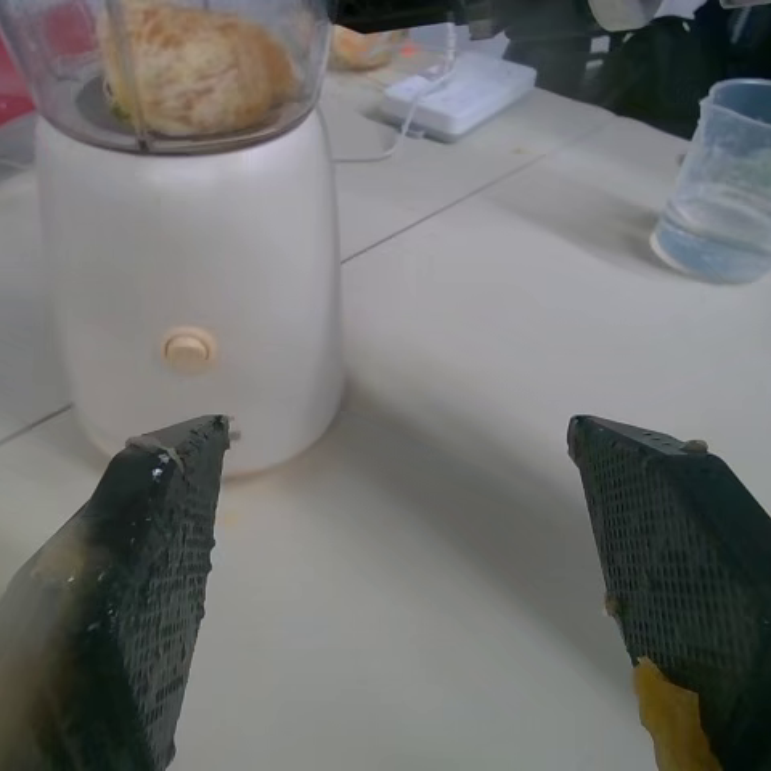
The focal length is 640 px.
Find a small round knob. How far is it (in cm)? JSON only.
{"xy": [191, 346], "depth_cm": 24.3}
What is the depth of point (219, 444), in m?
0.100
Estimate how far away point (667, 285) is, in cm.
43.7
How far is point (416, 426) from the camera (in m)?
0.328
